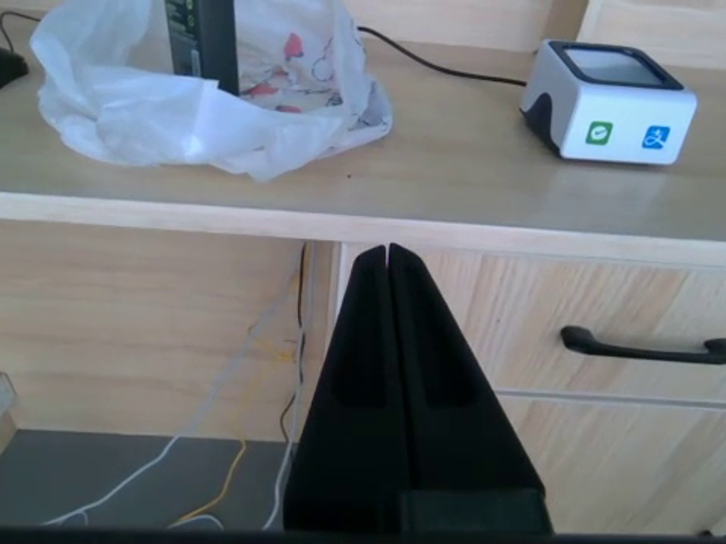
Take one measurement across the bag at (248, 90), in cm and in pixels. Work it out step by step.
Physical size ≈ 26.3 cm
Opposite edges: (40, 90), (384, 90)
Size in the image = 384 - 40 = 344 px
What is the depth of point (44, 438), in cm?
118.3
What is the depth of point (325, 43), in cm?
47.5
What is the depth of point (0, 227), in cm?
88.5
